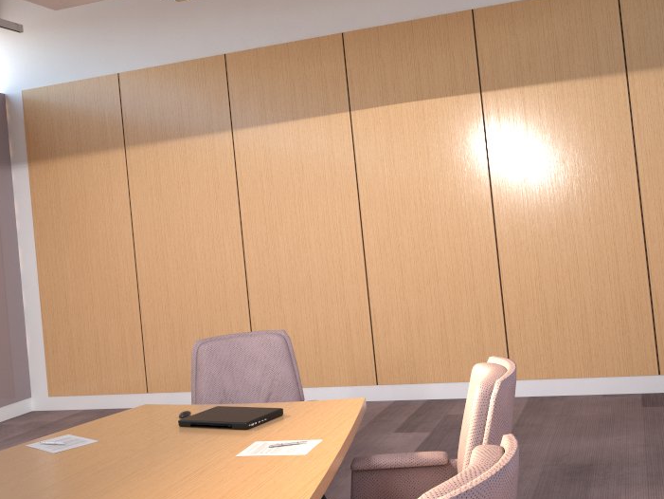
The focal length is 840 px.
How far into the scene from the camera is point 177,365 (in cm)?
755

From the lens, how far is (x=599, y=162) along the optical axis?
625 cm

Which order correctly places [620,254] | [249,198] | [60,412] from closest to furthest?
[620,254], [249,198], [60,412]

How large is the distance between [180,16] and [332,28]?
145 cm

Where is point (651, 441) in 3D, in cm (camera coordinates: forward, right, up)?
(498, 188, -113)

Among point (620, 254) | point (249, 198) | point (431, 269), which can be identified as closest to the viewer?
point (620, 254)

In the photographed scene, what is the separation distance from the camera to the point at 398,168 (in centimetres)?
677

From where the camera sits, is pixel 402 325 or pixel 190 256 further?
pixel 190 256

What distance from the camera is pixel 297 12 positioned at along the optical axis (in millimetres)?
6997

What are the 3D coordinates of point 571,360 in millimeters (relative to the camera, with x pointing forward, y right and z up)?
(6393, 1816, -841)

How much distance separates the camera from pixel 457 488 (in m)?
1.50

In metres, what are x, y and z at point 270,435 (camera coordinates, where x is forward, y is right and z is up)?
(2.85, -0.21, -0.62)

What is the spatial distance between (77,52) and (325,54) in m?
2.46

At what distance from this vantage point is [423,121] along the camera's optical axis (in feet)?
21.9

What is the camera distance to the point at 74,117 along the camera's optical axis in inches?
307

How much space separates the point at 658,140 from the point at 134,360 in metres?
4.82

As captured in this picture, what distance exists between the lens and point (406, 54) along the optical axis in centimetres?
669

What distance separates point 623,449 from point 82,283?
16.5 ft

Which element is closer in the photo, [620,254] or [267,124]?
[620,254]

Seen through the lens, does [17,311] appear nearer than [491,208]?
No

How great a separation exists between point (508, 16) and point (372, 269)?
89.4 inches

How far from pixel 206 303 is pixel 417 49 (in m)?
2.83

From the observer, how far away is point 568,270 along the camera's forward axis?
6.36 meters
